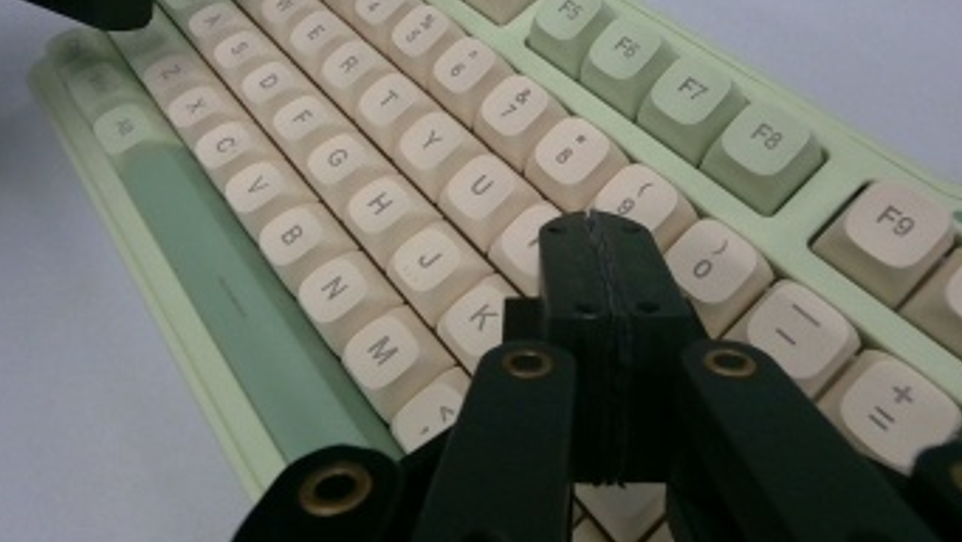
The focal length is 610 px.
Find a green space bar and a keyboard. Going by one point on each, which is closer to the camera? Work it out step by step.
Green space bar: pixel (314, 410), depth ≈ 11.9 cm
Keyboard: pixel (393, 88), depth ≈ 15.4 cm
Depths: 11.9 < 15.4
Closer to the camera: green space bar
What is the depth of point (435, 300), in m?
0.125
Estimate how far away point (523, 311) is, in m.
0.087
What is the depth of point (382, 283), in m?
0.132
